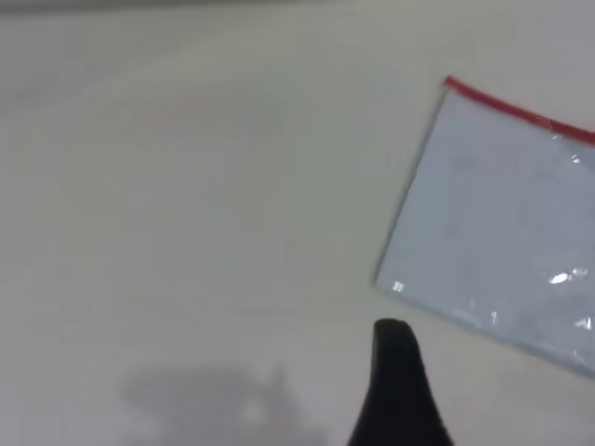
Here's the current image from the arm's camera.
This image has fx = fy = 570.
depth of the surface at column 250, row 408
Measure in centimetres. 47.5cm
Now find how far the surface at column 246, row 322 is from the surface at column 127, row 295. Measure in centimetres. 10.4cm
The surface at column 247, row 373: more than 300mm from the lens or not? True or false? true
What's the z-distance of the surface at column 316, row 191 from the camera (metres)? 0.537m
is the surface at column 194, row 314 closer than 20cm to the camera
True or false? false
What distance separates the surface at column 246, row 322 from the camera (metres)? 0.495m
